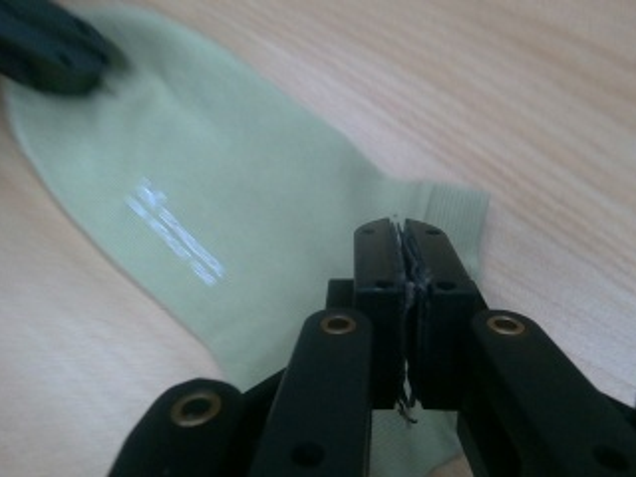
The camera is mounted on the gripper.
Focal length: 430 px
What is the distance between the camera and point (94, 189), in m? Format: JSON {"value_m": 0.150}
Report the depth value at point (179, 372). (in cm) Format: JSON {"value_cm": 12.5}
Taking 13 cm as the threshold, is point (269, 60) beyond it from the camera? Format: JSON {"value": true}
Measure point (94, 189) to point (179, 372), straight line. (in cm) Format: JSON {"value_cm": 6.9}
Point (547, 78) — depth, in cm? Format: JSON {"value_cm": 15.4}
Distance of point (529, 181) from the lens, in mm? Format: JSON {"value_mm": 139}
